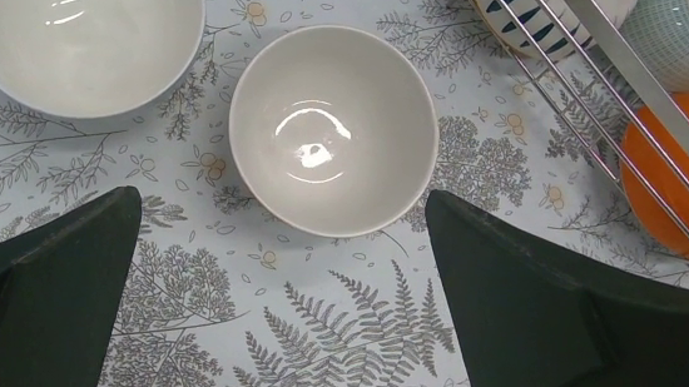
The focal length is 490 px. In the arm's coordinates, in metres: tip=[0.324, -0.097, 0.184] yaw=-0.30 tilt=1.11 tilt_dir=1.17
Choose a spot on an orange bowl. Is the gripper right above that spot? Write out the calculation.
Orange bowl: pixel (649, 208)
Going straight down, the gripper lands at: (228, 227)
Error right in the picture ≈ 0.274 m
Error up in the picture ≈ 0.015 m
Picture right, in the arm's axes = (cos(yaw), sin(yaw)) = (cos(-0.30), sin(-0.30)) = (0.955, -0.296)
Picture up, in the arm's axes = (-sin(yaw), cos(yaw)) = (0.296, 0.955)
Move = error right × picture right + error up × picture up = 0.274 × (0.955, -0.296) + 0.015 × (0.296, 0.955) = (0.266, -0.067) m
Target = tip + move = (0.324, -0.097) + (0.266, -0.067) = (0.590, -0.164) m
Length of the move = √(0.266² + (-0.067)²) = 0.274 m
Lined up (within 0.02 m)? 0.274 ≥ 0.02, so no
